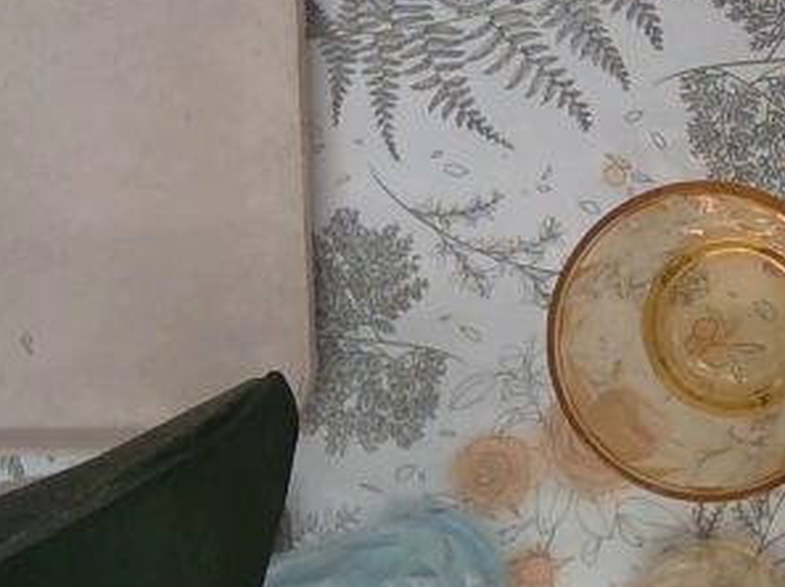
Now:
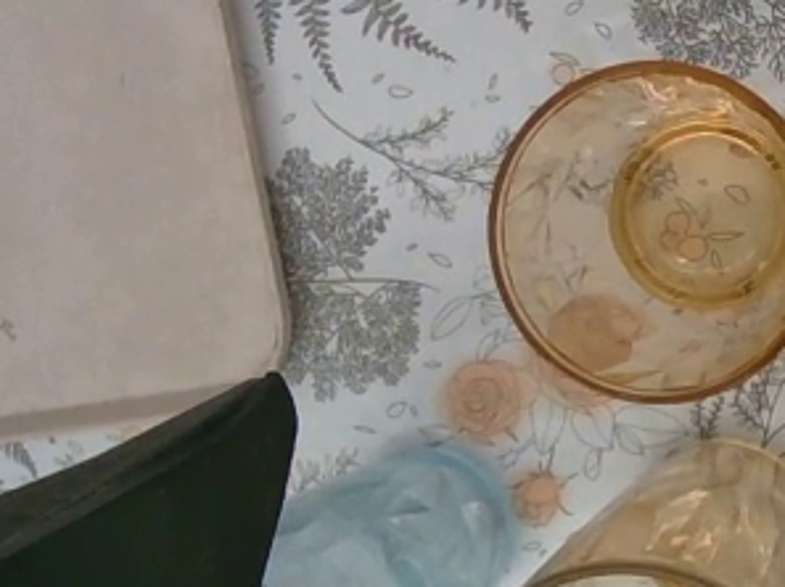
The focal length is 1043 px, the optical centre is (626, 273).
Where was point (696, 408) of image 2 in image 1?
[698, 508]
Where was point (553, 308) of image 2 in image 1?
[592, 395]
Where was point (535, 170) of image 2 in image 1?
[595, 263]
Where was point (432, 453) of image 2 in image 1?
[435, 519]
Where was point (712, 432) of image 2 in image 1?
[711, 533]
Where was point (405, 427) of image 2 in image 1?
[411, 490]
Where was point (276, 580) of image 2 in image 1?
out of view
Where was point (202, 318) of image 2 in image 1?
[226, 358]
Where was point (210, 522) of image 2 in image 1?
on the gripper
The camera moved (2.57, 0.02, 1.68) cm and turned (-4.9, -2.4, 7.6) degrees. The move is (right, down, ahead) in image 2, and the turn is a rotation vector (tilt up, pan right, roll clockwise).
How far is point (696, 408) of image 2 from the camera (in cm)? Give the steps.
Match in image 1: (698, 508)
Lens distortion: small
Without the rotation = (698, 508) rotated by (4.9, 2.4, -7.6) degrees = (765, 403)
Shift in x = 765 - 696 = 69 px
Pixels from centre = 765 - 626 = 139 px
Depth = (focal length * move right - pixels from centre * move ahead) / shift = (1043 * 2.57 - 139 * 1.68) / 69 = (2680.51 - 233.52) / 69 = 2446.99 / 69 = 35.5 cm
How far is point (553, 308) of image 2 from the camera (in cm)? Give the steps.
Match in image 1: (592, 395)
Lens distortion: small
Without the rotation = (592, 395) rotated by (4.9, 2.4, -7.6) degrees = (646, 306)
Shift in x = 646 - 553 = 93 px
Pixels from centre = 646 - 626 = 20 px
Depth = (focal length * move right - pixels from centre * move ahead) / shift = (1043 * 2.57 - 20 * 1.68) / 93 = (2680.51 - 33.6) / 93 = 2646.91 / 93 = 28.5 cm
